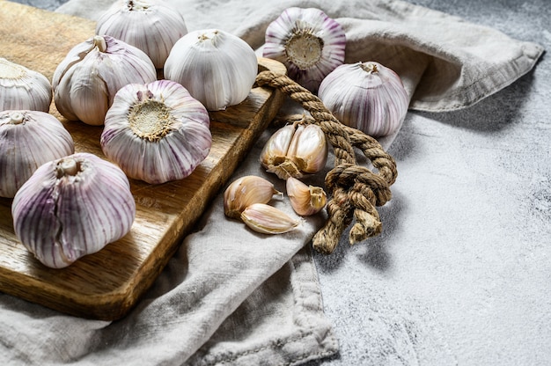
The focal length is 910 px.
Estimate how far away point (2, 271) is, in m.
0.457
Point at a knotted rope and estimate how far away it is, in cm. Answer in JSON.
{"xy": [346, 172], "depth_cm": 52.2}
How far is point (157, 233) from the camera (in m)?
0.477
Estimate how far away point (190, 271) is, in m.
0.481
